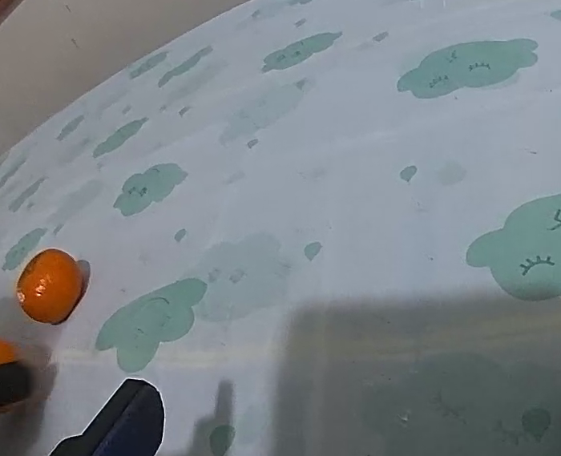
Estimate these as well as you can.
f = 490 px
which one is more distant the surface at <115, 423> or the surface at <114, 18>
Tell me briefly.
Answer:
The farther one is the surface at <114, 18>.
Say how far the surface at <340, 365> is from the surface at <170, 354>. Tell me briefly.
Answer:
I'd say 0.080 m.
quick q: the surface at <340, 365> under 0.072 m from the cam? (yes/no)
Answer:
No
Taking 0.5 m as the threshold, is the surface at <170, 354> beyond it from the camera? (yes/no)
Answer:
No
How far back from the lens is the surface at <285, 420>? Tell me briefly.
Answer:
Depth: 0.145 m.
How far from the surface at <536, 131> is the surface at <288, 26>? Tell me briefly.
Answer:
Around 0.282 m.
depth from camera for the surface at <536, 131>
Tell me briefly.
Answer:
Around 0.168 m.
